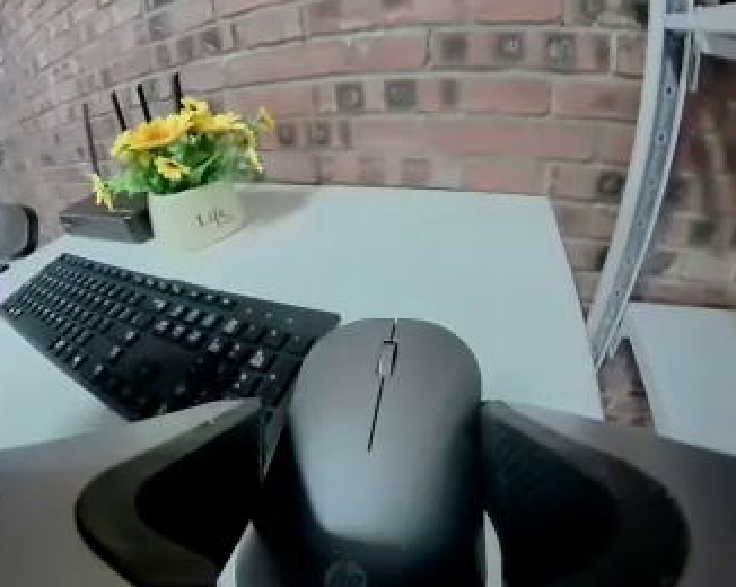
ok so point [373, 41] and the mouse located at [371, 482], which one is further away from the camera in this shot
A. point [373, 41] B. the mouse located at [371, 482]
A
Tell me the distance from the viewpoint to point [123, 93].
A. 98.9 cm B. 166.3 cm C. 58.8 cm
C
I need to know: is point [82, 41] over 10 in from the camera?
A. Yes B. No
A
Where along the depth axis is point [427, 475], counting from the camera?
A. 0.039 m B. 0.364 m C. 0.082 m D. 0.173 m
C
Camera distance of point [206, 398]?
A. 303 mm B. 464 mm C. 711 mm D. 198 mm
D
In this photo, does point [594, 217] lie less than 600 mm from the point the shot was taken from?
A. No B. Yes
B
